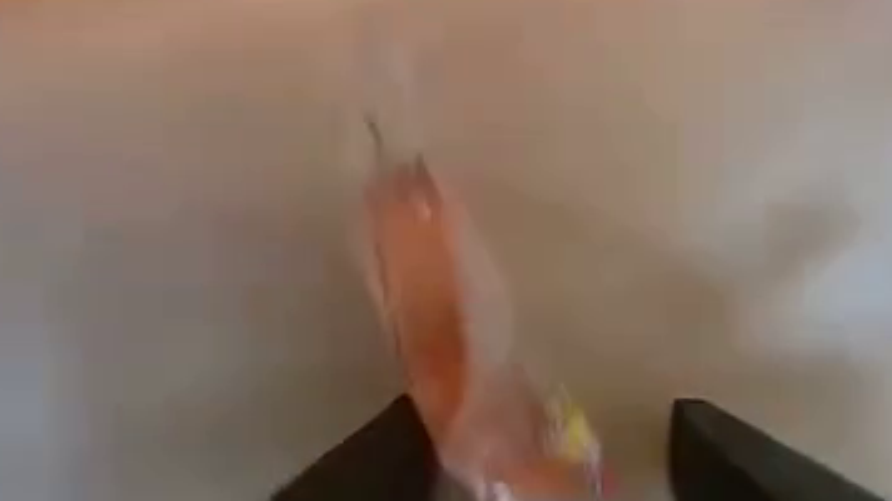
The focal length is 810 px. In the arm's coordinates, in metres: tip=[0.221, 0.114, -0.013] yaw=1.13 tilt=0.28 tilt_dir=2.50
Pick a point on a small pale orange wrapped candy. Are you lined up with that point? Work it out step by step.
Small pale orange wrapped candy: at (464, 371)
Going straight down, the gripper lands at: (564, 441)
Gap right in the image ≈ -0.014 m
Gap up in the image ≈ 0.010 m
Image right, in the arm's axes = (cos(yaw), sin(yaw)) = (cos(1.13), sin(1.13)) = (0.427, 0.904)
Image up, in the arm's axes = (-sin(yaw), cos(yaw)) = (-0.904, 0.427)
Move = gap right * image right + gap up * image up = -0.014 * (0.427, 0.904) + 0.010 * (-0.904, 0.427) = (-0.015, -0.008) m
Goal = tip + move = (0.221, 0.114) + (-0.015, -0.008) = (0.206, 0.106) m
Distance to move = sqrt((-0.015)^2 + (-0.008)^2) = 0.017 m
Lined up (within 0.02 m)? 0.017 < 0.02, so yes
